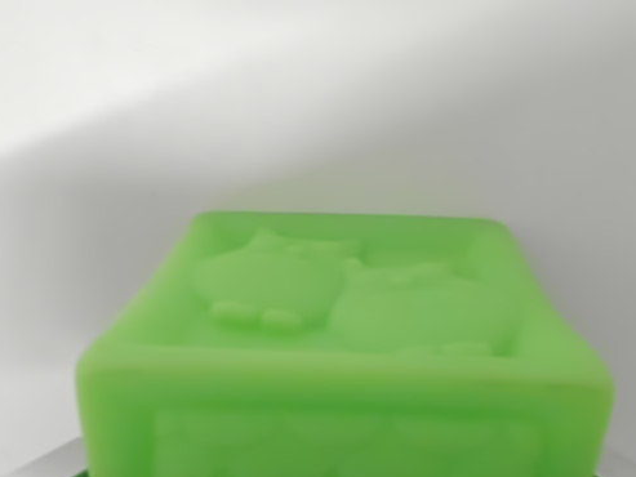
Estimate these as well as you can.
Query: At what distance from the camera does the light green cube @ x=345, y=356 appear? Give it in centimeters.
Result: I'd estimate 7.2 cm.
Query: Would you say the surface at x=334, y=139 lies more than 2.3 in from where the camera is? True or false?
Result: true
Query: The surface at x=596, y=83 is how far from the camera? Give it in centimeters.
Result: 10.3 cm or so.
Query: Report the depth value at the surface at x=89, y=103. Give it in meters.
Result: Depth: 0.108 m.
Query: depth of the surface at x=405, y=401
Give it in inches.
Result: Looks like 2.8 in.
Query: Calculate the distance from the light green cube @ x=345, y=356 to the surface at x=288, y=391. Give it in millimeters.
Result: Roughly 7 mm.
